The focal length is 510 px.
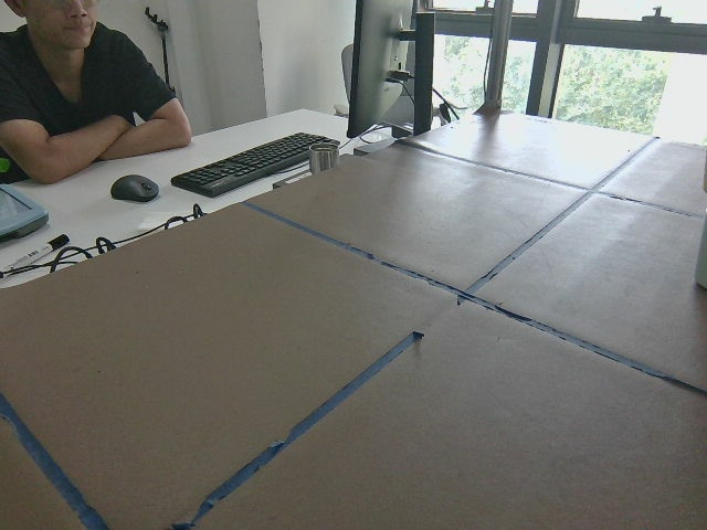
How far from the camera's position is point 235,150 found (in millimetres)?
1312

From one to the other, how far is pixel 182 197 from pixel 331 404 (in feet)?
2.441

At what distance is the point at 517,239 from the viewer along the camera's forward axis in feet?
2.237

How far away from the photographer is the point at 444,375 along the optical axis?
45.4 cm

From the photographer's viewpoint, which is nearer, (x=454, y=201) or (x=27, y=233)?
(x=454, y=201)

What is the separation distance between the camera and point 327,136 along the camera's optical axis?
1.419 m

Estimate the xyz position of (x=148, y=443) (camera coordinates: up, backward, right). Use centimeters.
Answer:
(-13.4, -39.3, -15.7)

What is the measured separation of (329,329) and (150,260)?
0.898 feet

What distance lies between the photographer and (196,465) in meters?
0.375

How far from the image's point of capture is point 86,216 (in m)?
0.962

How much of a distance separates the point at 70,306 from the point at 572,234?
2.046ft

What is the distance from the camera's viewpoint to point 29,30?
1144 millimetres

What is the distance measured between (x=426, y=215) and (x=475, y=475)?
44.7 centimetres

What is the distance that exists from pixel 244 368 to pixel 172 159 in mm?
928

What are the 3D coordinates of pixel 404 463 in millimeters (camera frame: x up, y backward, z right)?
(-142, -374, 37)

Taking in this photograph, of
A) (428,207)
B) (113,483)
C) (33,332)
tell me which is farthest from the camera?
(428,207)

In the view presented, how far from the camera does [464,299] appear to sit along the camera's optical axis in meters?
0.558

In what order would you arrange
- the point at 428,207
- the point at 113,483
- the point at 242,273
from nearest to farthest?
the point at 113,483, the point at 242,273, the point at 428,207

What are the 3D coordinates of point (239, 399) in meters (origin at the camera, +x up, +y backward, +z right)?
(-0.111, -0.433, -0.097)

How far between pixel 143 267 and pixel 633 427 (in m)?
0.543

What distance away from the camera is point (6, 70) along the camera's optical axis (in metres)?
1.098

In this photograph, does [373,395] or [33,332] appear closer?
[373,395]

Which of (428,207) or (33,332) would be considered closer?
(33,332)
